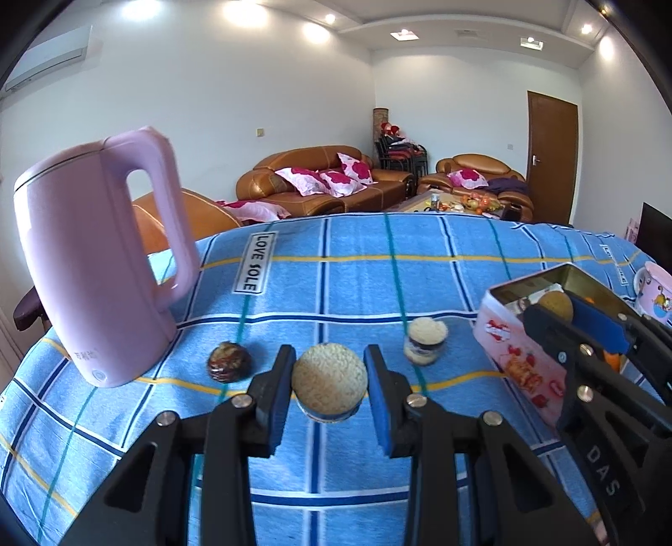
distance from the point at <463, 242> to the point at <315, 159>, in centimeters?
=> Around 264.9 centimeters
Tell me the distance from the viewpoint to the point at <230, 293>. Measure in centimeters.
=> Around 26.2 centimeters
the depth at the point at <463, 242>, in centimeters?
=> Around 29.5 centimeters
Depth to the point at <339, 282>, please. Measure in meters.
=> Around 0.267 meters
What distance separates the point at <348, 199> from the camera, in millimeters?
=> Around 2181 millimeters
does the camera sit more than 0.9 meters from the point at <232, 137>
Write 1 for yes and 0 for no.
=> 1
